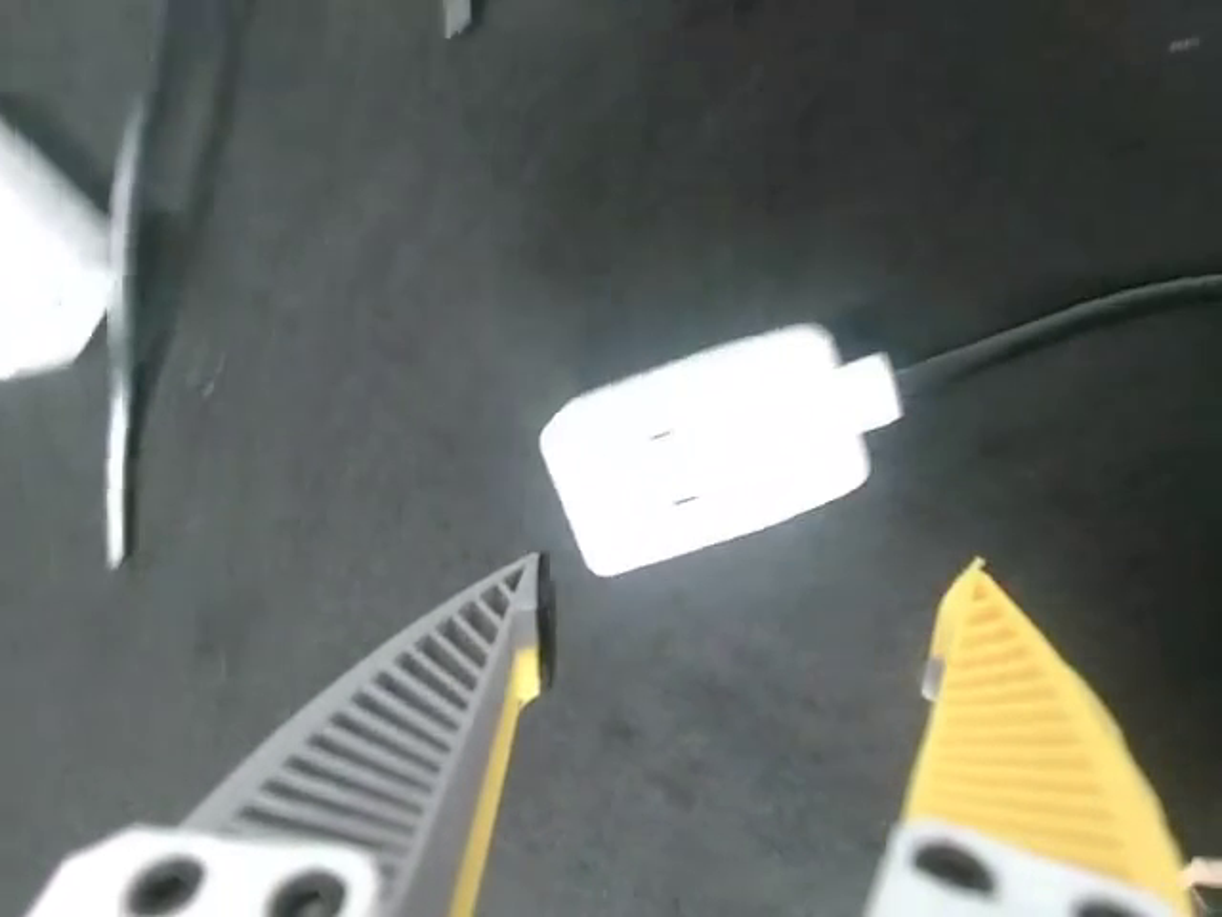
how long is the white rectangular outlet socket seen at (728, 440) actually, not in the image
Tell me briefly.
About 0.059 m, I think.
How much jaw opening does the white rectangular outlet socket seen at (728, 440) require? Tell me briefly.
About 0.032 m.
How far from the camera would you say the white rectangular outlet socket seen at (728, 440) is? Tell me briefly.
Maybe 0.144 m.
